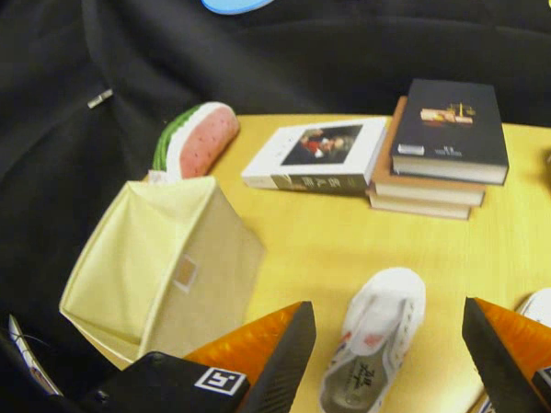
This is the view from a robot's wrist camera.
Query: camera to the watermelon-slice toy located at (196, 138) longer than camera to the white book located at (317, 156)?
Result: yes
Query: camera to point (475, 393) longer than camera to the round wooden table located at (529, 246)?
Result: no
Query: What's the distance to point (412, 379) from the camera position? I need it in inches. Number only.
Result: 10.9
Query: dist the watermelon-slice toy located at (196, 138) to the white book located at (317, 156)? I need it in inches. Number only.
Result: 11.8
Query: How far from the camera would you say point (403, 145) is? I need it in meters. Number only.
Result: 0.397
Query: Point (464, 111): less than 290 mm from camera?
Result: no
